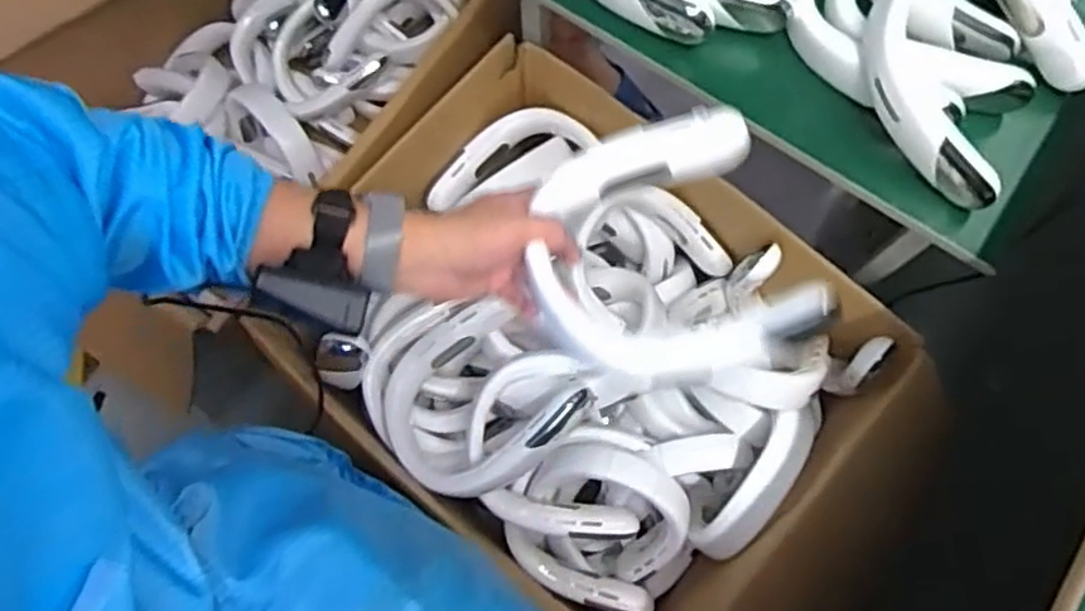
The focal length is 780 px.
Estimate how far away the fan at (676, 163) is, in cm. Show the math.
Edges: (525, 263), (750, 145)
True size ~ 18.7 cm
Apparent size = sqrt((750 - 525)**2 + (263 - 145)**2) = 254 px
Distance from the camera = focal length * true size / apparent size = 780 * 18.7 / 254 = 57.4 cm
